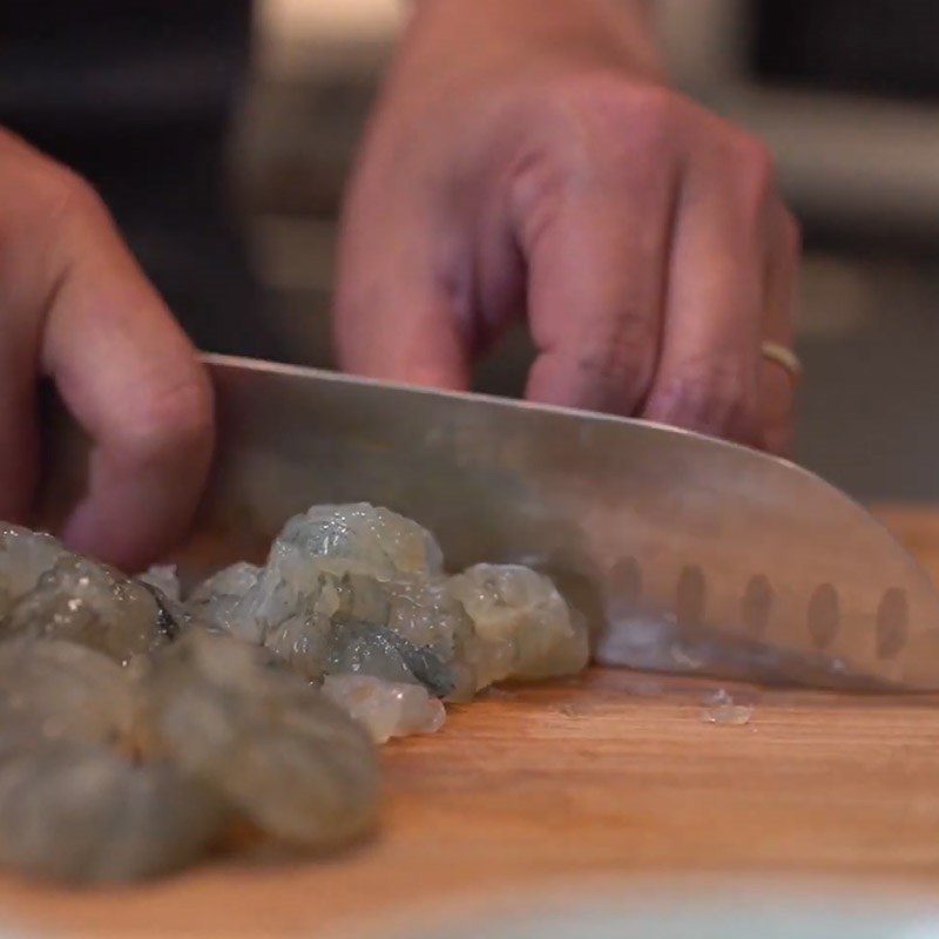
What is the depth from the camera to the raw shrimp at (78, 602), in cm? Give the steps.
Edge pixels: (15, 603), (178, 629)
Physical size across the line of sight: about 2.7 cm
Apparent size = sqrt((178 - 15)^2 + (629 - 603)^2) = 165 px
Focal length: about 2600 px
Depth = focal length * physical size / apparent size = 2600 * 2.7 / 165 = 42.5 cm
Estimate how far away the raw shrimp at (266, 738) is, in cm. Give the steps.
Edge pixels: (161, 654), (371, 829)
Physical size across the line of sight: about 4.2 cm
Apparent size = sqrt((371 - 161)^2 + (829 - 654)^2) = 273 px
Depth = focal length * physical size / apparent size = 2600 * 4.2 / 273 = 40.0 cm
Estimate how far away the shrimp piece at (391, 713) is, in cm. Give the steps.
Edge pixels: (322, 690), (445, 714)
Physical size across the line of sight: about 2.1 cm
Apparent size = sqrt((445 - 322)^2 + (714 - 690)^2) = 125 px
Depth = focal length * physical size / apparent size = 2600 * 2.1 / 125 = 43.7 cm
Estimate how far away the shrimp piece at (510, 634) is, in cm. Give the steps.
Edge pixels: (450, 577), (585, 665)
Physical size across the line of sight: about 2.9 cm
Apparent size = sqrt((585 - 450)^2 + (665 - 577)^2) = 161 px
Depth = focal length * physical size / apparent size = 2600 * 2.9 / 161 = 46.8 cm
